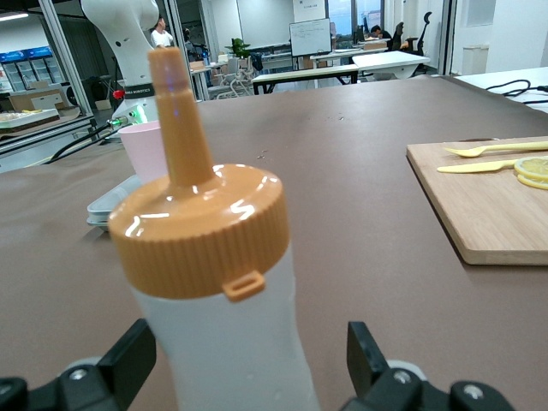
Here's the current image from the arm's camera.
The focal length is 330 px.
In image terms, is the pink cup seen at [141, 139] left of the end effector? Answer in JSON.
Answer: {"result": true}
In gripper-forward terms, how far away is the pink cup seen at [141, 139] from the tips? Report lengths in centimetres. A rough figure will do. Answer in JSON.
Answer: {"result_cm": 27}
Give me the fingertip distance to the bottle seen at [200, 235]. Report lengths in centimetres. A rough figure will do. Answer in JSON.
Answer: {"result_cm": 10}
